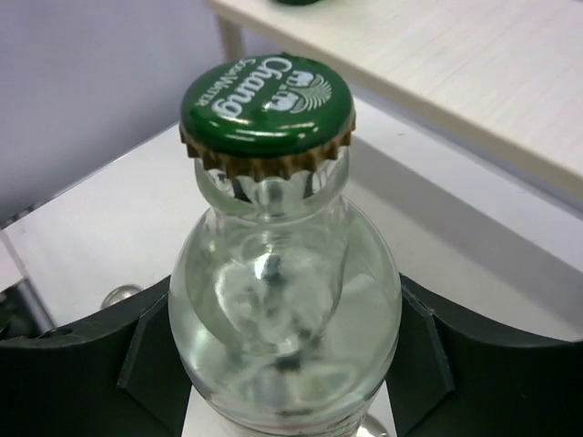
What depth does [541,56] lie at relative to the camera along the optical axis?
0.821ft

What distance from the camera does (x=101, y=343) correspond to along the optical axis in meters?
0.066

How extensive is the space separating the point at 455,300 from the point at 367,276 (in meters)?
0.413

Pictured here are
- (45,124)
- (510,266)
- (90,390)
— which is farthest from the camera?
(45,124)

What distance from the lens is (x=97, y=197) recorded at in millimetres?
660

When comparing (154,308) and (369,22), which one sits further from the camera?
(369,22)

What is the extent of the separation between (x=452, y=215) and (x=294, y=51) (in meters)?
0.348

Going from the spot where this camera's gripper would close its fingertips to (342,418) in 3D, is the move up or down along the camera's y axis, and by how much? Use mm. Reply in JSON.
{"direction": "down", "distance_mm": 30}

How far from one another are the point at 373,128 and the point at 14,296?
0.690 metres

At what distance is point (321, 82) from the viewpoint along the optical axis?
67 millimetres

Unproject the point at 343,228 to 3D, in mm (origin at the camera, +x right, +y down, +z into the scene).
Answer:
(13, 3, 87)

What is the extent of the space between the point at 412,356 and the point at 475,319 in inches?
0.74

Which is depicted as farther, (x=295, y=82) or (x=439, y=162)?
(x=439, y=162)

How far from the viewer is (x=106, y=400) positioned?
67 mm

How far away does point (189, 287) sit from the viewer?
0.092m

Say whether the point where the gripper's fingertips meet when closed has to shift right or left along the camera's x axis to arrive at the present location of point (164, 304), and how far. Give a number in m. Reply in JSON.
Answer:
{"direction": "left", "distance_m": 0.034}

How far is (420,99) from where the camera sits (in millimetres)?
236

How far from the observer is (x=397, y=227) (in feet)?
1.680

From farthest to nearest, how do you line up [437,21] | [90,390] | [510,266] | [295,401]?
[510,266], [437,21], [295,401], [90,390]

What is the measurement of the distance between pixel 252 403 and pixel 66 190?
725 millimetres

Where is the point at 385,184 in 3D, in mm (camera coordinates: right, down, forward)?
(151, -51, 558)

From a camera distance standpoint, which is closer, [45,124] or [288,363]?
[288,363]

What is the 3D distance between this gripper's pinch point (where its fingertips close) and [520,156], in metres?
0.159

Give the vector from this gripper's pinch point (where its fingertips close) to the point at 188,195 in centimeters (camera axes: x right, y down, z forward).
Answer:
(-18.1, -6.1, 50.1)

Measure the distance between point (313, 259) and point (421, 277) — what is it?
426 millimetres

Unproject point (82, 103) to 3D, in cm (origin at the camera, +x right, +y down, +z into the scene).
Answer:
(-37.8, -20.9, 65.2)

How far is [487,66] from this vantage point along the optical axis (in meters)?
0.248
